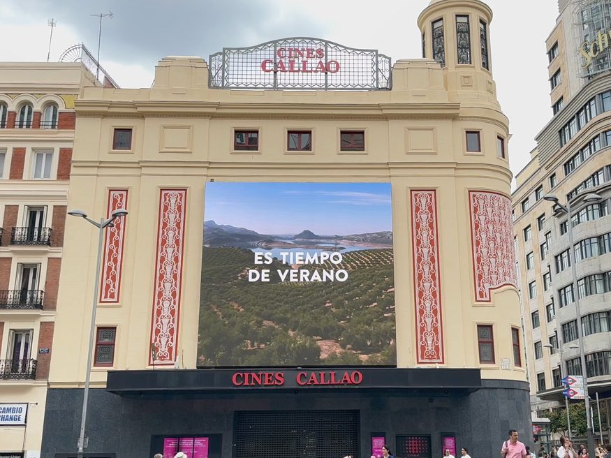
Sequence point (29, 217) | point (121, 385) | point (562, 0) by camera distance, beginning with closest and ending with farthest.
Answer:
point (121, 385) < point (29, 217) < point (562, 0)

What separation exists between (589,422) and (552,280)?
1756 inches

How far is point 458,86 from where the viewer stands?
1464 inches

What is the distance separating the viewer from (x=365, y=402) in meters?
32.3

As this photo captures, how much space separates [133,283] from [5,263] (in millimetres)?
6697

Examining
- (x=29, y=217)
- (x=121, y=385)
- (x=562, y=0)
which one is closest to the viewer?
(x=121, y=385)

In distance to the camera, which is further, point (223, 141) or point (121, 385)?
point (223, 141)

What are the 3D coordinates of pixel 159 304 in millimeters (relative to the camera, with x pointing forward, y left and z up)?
(33464, 7106, -3660)

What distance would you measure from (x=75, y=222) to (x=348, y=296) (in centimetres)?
1443

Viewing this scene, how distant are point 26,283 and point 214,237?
9.96m

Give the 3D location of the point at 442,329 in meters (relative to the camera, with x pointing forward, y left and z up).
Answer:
(32.89, -6.67, -4.88)

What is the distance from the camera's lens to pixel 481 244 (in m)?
34.1

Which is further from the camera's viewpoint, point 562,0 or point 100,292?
point 562,0

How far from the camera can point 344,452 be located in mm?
32077

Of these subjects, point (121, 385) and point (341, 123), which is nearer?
point (121, 385)

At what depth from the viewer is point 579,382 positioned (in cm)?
2947

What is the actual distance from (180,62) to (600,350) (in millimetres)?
43120

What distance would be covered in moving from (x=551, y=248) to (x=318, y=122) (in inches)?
1704

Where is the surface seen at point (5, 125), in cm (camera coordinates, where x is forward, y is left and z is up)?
(3723, 1609, 558)

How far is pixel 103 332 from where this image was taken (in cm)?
3360

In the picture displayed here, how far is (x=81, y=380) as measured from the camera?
1292 inches

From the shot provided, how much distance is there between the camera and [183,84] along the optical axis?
36.8 m

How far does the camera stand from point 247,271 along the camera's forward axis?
33.6 meters
